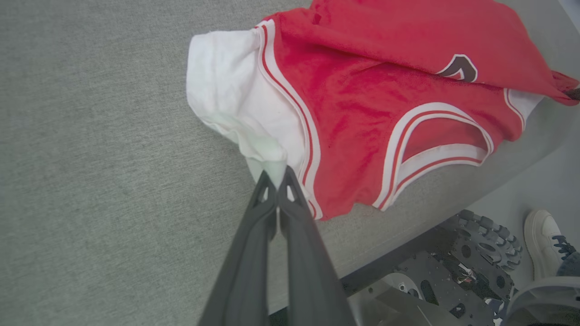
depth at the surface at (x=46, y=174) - 14.2 cm
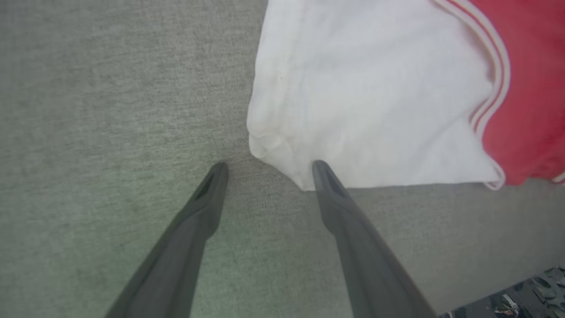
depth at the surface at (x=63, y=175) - 9.4 cm
